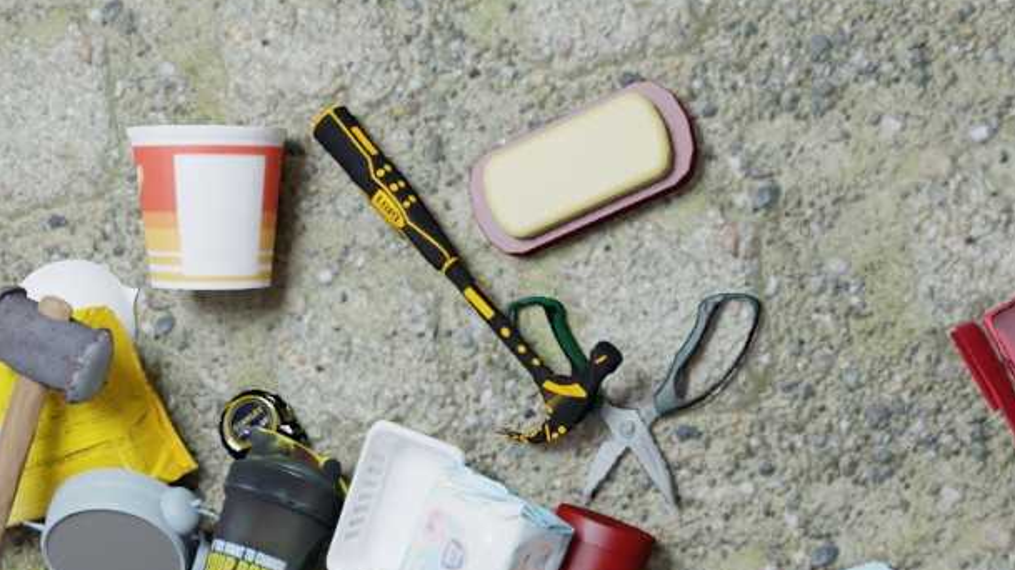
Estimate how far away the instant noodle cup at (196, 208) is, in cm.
120.4
